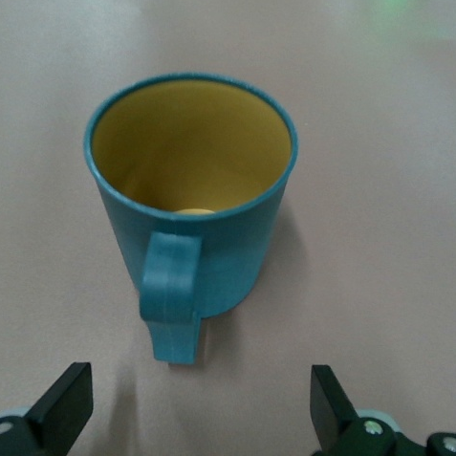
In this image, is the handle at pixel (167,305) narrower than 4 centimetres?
Yes.

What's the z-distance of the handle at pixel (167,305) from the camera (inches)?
The depth is 4.6 inches.

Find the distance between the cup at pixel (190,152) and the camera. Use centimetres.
I'd estimate 19.7 centimetres.

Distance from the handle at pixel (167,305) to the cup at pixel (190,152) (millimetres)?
Approximately 103 millimetres.

